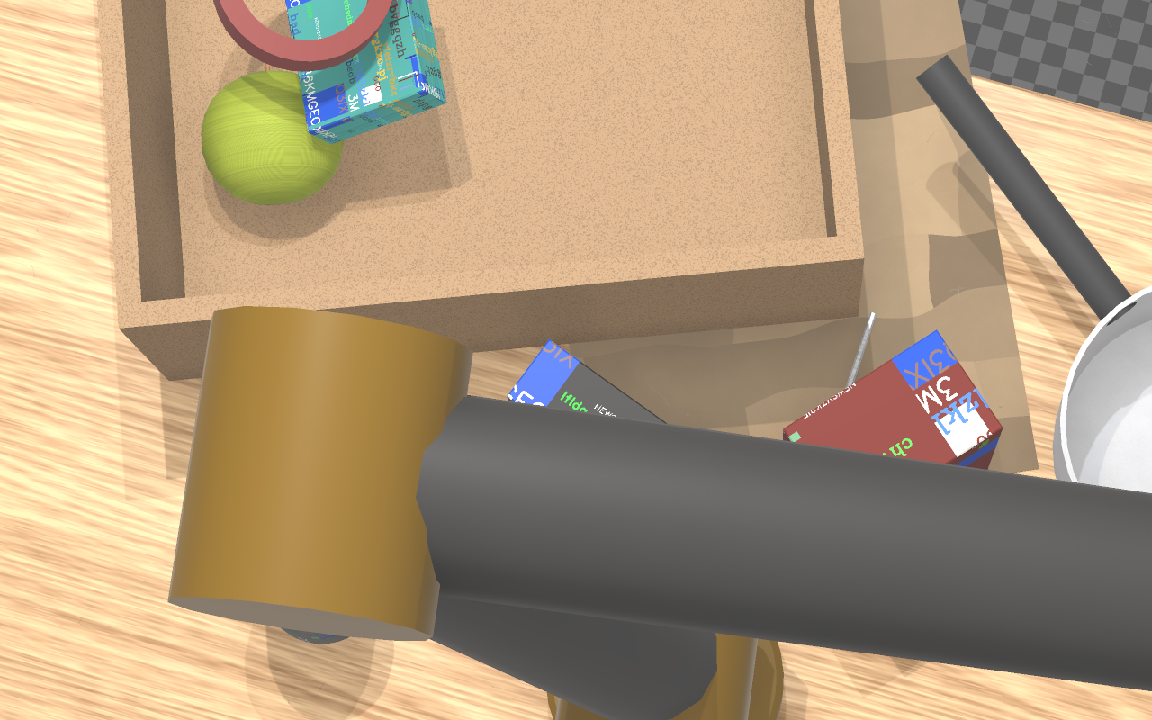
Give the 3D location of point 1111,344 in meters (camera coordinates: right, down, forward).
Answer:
(0.306, -0.009, 2.172)

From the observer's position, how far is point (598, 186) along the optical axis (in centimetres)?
220.4

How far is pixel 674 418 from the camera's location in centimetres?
218.1

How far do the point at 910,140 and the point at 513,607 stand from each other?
2.206 ft

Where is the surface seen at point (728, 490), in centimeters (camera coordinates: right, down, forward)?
(5.8, 4.9, 143.6)

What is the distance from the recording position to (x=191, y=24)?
2234mm

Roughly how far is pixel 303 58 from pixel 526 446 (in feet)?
2.294

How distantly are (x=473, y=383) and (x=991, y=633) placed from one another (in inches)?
30.30

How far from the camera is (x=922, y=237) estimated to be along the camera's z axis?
2192 millimetres

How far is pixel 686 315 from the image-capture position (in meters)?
2.136

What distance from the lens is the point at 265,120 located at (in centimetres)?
213.7

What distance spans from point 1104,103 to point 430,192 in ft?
3.497

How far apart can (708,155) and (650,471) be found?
78.9 centimetres

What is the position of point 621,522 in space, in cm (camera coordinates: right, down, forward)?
(1.7, 6.1, 142.4)

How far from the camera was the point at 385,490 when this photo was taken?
1.399 m

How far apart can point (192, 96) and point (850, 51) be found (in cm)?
38.6

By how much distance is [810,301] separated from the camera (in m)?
2.125

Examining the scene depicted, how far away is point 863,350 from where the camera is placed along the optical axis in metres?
2.180
